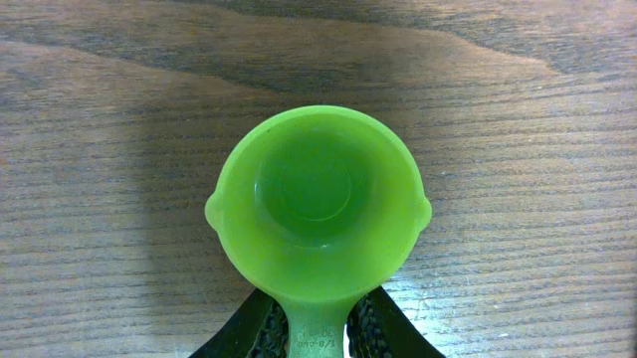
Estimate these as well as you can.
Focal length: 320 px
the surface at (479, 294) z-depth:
10.4 cm
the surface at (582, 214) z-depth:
10.3 cm
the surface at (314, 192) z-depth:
9.3 cm
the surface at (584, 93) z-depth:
9.7 cm
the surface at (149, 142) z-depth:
9.0 cm
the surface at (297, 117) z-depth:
7.0 cm
